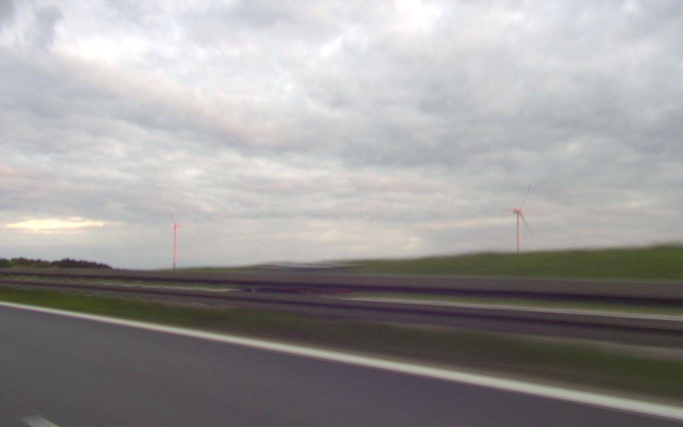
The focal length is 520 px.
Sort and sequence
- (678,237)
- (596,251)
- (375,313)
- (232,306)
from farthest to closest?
(596,251)
(678,237)
(232,306)
(375,313)

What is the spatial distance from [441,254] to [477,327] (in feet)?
81.1

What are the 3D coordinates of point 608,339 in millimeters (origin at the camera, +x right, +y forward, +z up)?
(3098, 5843, -1421)

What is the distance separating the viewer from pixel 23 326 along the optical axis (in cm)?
1188

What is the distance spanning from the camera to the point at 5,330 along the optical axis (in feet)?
36.9

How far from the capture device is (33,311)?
15.3m

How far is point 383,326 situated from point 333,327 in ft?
6.51

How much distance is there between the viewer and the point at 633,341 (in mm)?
5639

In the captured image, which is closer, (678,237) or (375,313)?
(375,313)

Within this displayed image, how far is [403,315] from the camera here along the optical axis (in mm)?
7822

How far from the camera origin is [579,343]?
7263 millimetres

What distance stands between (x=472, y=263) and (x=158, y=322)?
1967 centimetres

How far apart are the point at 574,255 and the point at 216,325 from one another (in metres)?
20.3

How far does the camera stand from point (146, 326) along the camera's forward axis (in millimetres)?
11230

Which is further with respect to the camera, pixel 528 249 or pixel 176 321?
pixel 528 249

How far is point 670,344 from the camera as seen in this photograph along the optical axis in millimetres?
5407

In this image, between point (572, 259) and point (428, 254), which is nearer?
point (572, 259)

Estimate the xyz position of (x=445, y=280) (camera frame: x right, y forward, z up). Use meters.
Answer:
(1.55, 7.62, -0.96)

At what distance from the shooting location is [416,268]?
29708 mm

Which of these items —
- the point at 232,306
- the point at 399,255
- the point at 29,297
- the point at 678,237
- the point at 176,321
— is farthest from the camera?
the point at 399,255

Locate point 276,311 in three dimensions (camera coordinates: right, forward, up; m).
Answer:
(-1.22, 9.80, -1.81)

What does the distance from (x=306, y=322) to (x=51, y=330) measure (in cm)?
528

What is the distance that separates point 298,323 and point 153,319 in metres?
4.08
